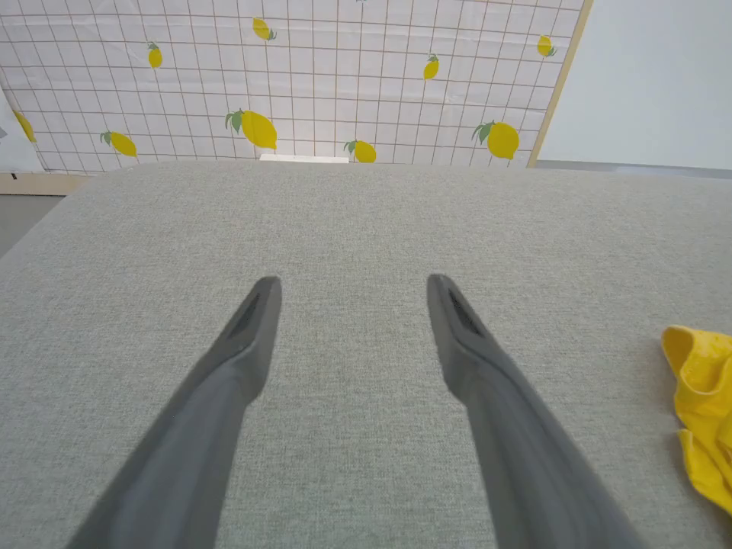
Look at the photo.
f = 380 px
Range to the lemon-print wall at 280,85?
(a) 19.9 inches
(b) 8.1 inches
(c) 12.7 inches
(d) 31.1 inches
d
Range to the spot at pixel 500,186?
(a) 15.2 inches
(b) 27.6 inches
a
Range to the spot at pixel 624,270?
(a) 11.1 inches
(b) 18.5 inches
a
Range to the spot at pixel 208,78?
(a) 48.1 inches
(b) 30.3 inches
b
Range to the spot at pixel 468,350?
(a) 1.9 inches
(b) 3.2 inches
b
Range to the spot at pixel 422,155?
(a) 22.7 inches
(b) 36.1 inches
b
